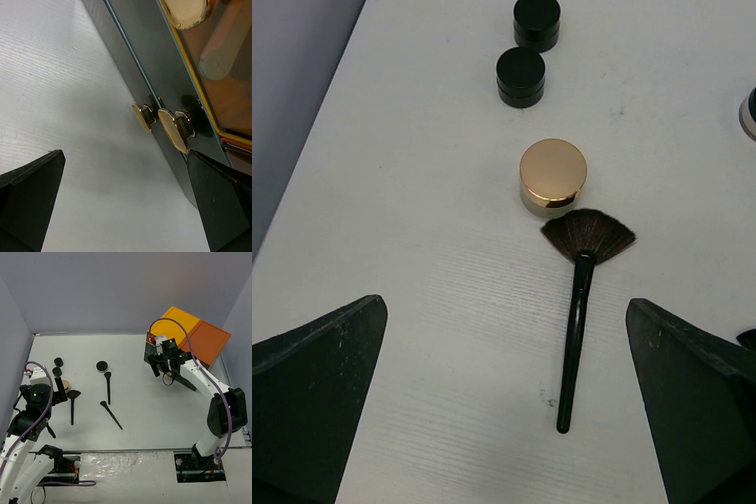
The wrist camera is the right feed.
Query: what's the real distance the tan round compact seen at (552, 176) to the black fan brush seen at (580, 295)
Answer in centimetres.
Result: 10.0 cm.
Query: For a 8 cm opening, is the tan round compact seen at (552, 176) narrow enough? (Y/N)
Result: Y.
